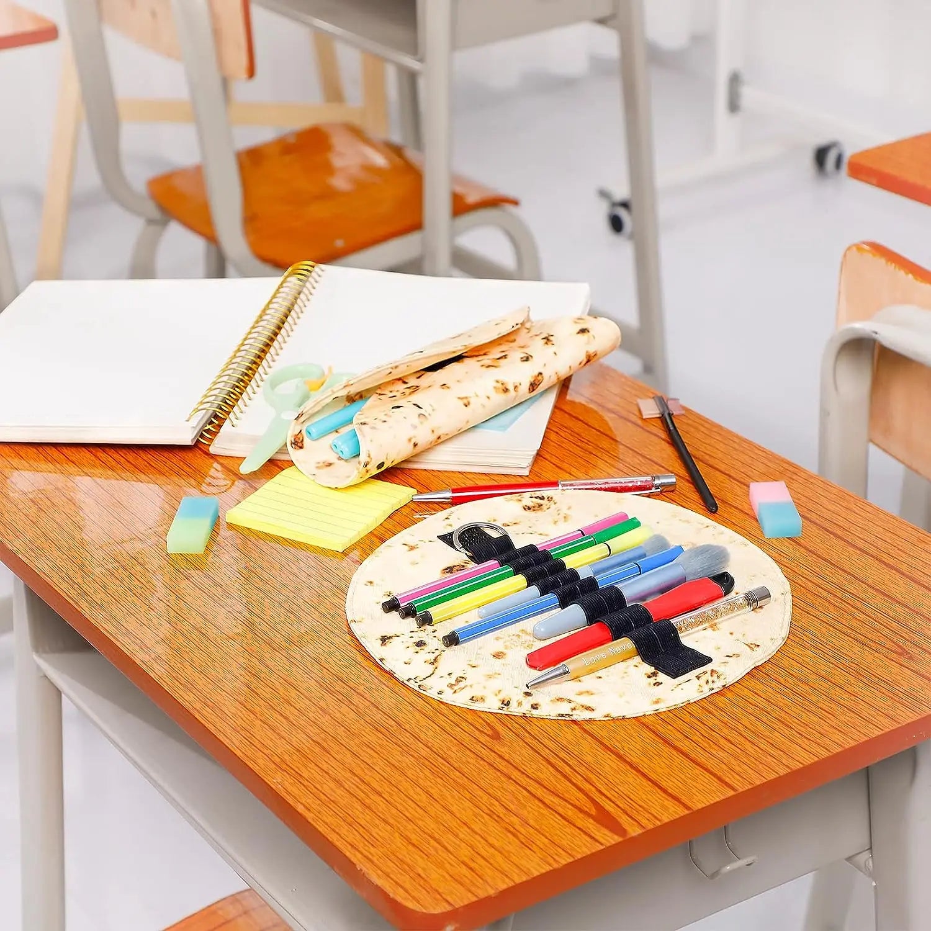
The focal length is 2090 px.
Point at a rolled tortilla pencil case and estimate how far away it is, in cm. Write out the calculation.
Position in the image: (447, 389)
Endpoints: (290, 456), (612, 322)
Apparent size = √((612 − 290)² + (456 − 322)²) = 349 px
Real size ≈ 20.5 cm
Depth = focal length × real size / apparent size = 2090 × 20.5 / 349 = 122.8 cm
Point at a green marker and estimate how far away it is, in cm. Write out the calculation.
Position in the image: (510, 571)
Endpoints: (400, 612), (638, 521)
Apparent size = √((638 − 400)² + (612 − 521)²) = 255 px
Real size ≈ 13.1 cm
Depth = focal length × real size / apparent size = 2090 × 13.1 / 255 = 107.4 cm
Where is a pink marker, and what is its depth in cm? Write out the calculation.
Position in the image: (493, 565)
Endpoints: (382, 606), (625, 515)
Apparent size = √((625 − 382)² + (606 − 515)²) = 259 px
Real size ≈ 13.4 cm
Depth = focal length × real size / apparent size = 2090 × 13.4 / 259 = 108.1 cm
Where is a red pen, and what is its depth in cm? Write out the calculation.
Position in the image: (551, 486)
Endpoints: (411, 499), (674, 480)
Apparent size = √((674 − 411)² + (499 − 480)²) = 264 px
Real size ≈ 14.7 cm
Depth = focal length × real size / apparent size = 2090 × 14.7 / 264 = 116.4 cm
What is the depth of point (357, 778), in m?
0.956
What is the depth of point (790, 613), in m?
1.046
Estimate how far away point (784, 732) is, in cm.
97.0
